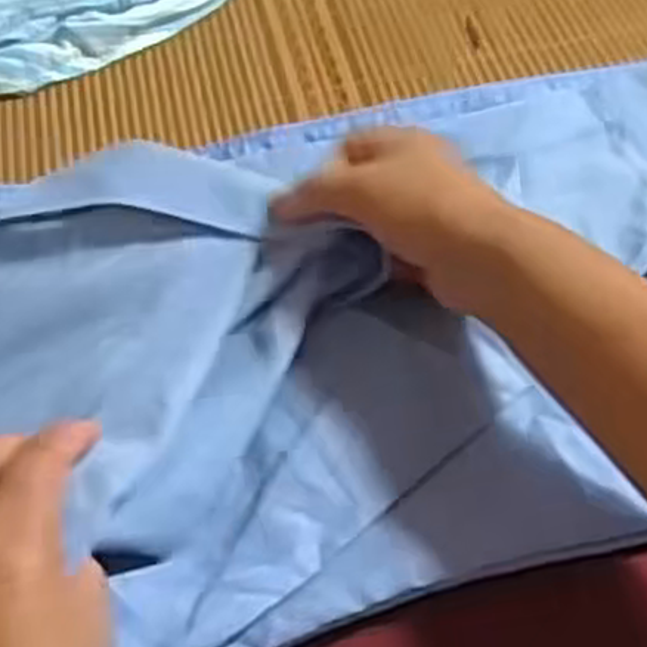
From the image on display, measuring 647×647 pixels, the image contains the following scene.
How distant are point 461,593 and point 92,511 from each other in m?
0.15

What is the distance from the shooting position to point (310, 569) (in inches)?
18.91

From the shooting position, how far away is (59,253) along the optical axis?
1.767 feet

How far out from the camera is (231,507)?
50.3 centimetres

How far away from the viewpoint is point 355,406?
523 millimetres

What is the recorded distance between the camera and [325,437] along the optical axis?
1.668 feet

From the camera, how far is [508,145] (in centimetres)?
60.0

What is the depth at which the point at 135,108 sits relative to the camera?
0.67m

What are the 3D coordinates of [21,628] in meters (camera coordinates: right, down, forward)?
(-0.102, 0.101, 0.401)

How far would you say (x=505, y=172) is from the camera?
0.58 metres

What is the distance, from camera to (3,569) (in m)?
0.40

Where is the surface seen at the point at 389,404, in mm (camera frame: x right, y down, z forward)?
(31, 36, 524)

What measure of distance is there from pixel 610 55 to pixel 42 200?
1.179 ft

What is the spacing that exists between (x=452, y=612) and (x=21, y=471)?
182 mm

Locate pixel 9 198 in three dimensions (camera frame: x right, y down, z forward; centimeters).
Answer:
(-15.4, -6.2, 54.8)
